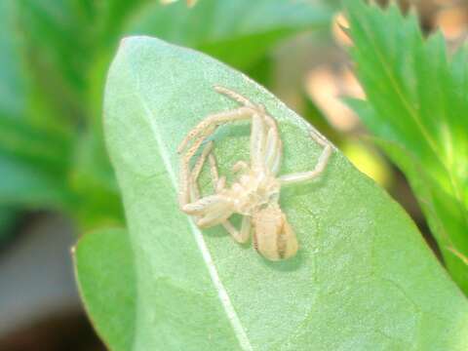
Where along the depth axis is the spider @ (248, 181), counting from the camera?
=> Around 3.9 in
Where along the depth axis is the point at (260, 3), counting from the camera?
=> Around 5.5 in
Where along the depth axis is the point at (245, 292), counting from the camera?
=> Around 3.6 in
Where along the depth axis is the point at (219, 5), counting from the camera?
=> Around 5.4 in
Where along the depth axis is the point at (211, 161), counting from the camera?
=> Around 3.7 in
